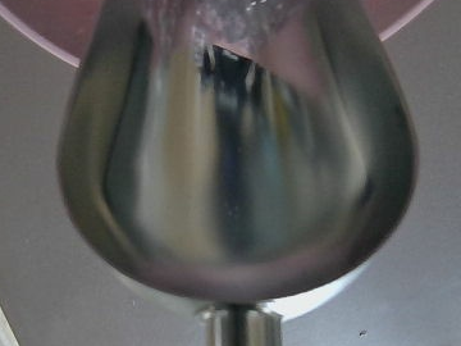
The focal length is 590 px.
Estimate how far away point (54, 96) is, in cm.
32.2
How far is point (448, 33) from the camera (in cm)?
32.5
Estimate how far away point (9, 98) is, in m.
0.32
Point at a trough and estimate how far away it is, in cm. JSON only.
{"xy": [240, 158], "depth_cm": 12.2}
